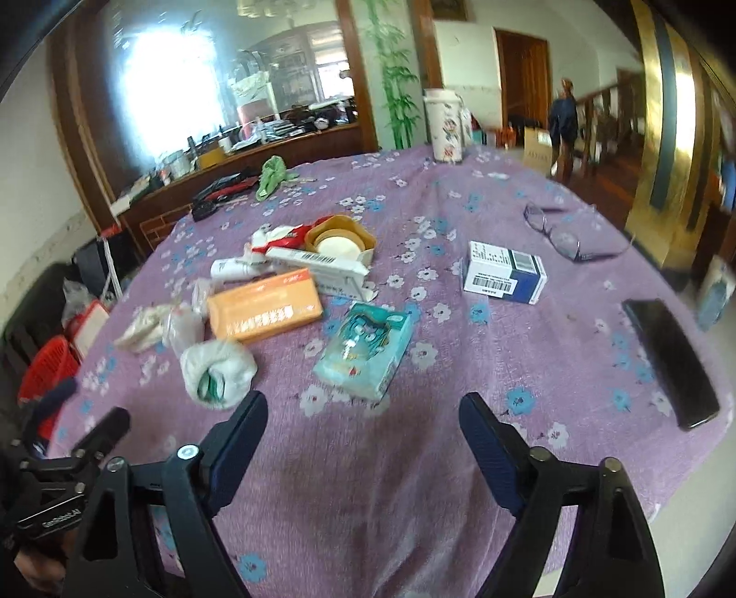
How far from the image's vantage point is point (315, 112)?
796 mm

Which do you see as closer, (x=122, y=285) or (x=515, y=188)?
(x=515, y=188)

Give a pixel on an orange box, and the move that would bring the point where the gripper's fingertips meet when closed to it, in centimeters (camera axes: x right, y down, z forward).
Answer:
[264,309], offset (-9.1, -4.3, 11.7)

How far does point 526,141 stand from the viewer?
2.477 metres

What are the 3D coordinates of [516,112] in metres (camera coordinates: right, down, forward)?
(2.309, -3.096, 2.936)

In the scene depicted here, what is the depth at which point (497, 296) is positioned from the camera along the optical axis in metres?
0.246

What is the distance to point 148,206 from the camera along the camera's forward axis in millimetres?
913

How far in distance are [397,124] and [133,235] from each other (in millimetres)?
1347

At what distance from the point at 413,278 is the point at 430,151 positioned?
1.881 ft

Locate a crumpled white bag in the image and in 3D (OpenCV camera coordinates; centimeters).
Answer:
[217,368], at (-11.1, 3.9, 19.2)

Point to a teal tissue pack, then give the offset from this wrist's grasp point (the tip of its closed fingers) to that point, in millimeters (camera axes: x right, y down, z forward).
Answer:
(365, 349), offset (0, -12, 81)

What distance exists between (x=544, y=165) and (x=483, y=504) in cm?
358.5

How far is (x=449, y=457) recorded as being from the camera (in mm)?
156

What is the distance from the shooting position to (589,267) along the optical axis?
0.258 meters

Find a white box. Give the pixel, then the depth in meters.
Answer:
[321,272], 0.261 meters

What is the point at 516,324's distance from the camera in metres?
0.226

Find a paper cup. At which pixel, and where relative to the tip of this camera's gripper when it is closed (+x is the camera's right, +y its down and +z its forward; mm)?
[444, 123], offset (180, -469, 375)

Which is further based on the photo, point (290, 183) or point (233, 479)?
point (290, 183)

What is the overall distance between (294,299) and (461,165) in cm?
52.3

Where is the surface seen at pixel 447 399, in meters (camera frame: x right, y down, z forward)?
(0.060, 0.060, 0.191)

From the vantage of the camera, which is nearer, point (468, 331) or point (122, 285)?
point (468, 331)

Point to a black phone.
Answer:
(671, 361)

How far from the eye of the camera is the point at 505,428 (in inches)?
3.15
